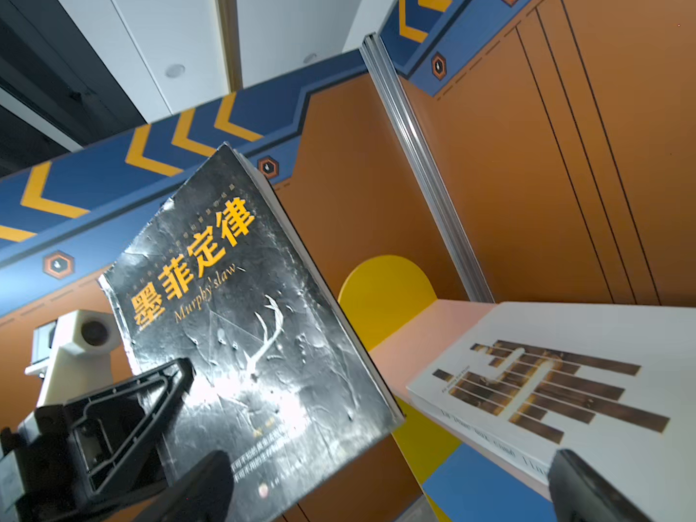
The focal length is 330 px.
[request] To keep the black book seen at [219, 295] from colliding with the white book seen at [602, 380], which sideways direction in the image should it not be moved, left or right?
[reply] Right
[request] Does a tool sliding straight from the white book seen at [602, 380] to the black book seen at [219, 295] move toward the image's left edge?
[reply] Yes
[request] With scissors working down from the picture's top, which of the white book seen at [602, 380] or the black book seen at [219, 295] do they reach first?
[reply] The black book
